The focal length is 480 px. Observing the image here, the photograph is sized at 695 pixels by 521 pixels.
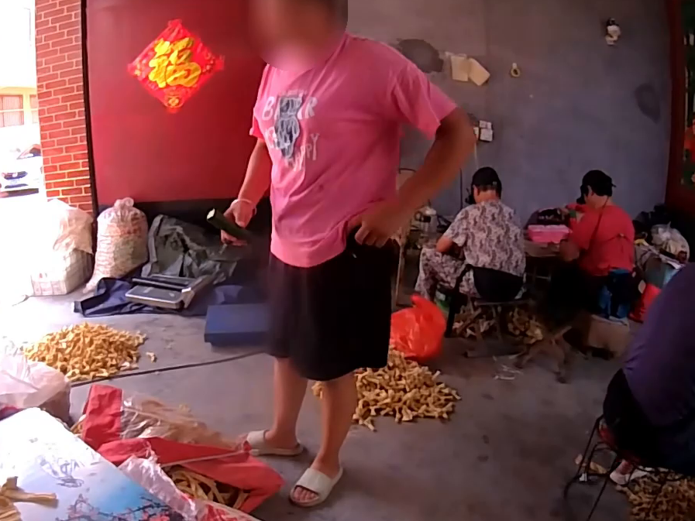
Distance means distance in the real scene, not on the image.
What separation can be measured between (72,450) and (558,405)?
1.778 m

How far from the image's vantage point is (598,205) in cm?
217.4

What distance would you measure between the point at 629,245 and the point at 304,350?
1927 millimetres

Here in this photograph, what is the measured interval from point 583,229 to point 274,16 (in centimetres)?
190.0

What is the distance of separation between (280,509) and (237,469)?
180 millimetres

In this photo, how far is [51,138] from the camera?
2.623 metres

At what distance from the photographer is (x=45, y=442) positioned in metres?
0.718

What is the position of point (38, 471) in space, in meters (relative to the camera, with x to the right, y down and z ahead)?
(-0.529, 0.356, 0.640)

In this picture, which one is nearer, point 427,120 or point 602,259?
point 427,120

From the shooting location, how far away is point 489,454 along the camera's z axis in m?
1.516

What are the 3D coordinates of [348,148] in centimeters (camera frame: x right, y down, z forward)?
(0.8, -23.5, 98.5)

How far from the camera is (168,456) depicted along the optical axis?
105.9cm

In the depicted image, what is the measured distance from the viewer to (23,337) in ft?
6.372

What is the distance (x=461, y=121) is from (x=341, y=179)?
293 millimetres

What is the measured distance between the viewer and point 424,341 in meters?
2.026

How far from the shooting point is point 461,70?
2.864 m

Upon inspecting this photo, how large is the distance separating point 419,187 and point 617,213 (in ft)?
5.528

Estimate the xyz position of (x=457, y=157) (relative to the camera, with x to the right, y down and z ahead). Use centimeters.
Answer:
(23.3, -21.8, 96.4)

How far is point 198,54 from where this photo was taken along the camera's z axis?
8.616 feet
